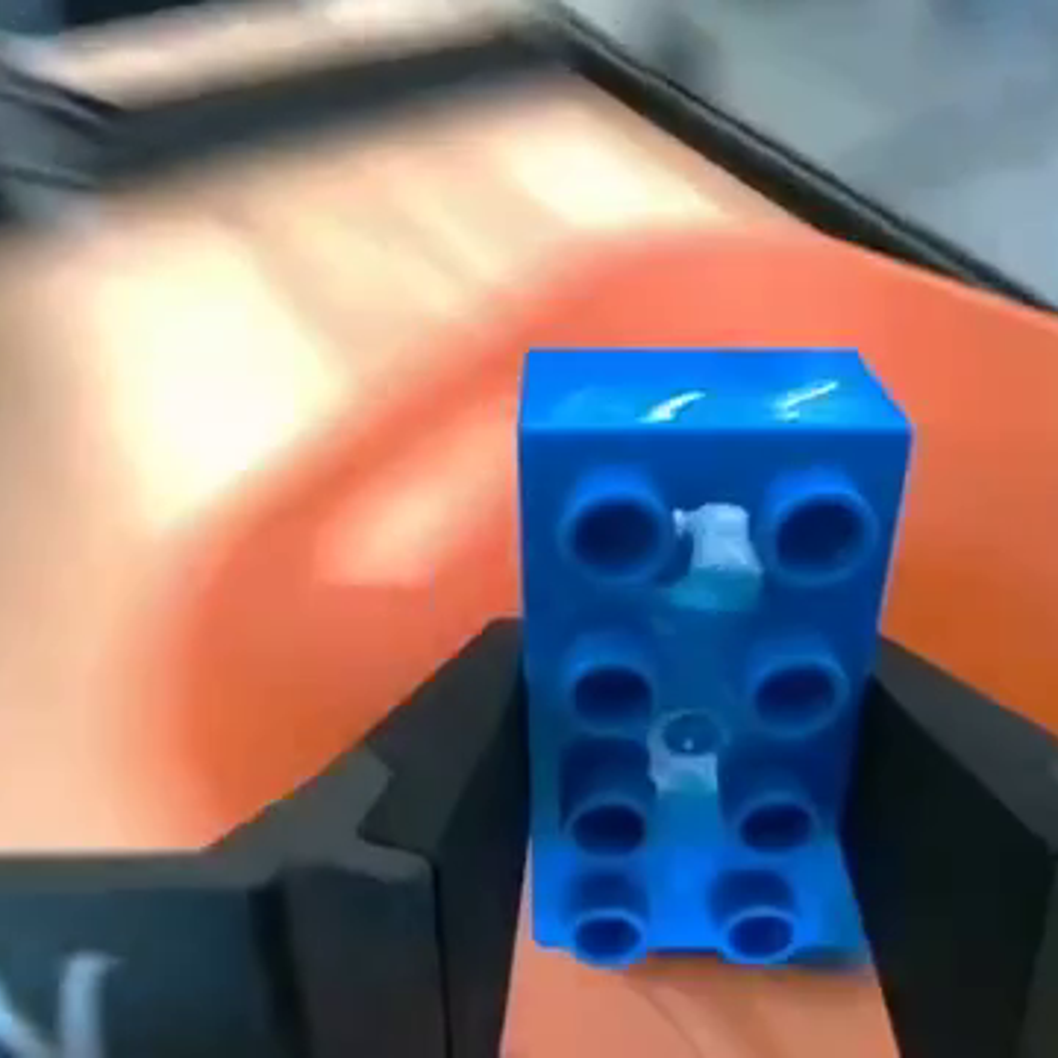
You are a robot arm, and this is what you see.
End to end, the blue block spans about 63 mm.
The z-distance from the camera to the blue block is 84 mm.
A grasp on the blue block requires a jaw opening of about 31 mm.
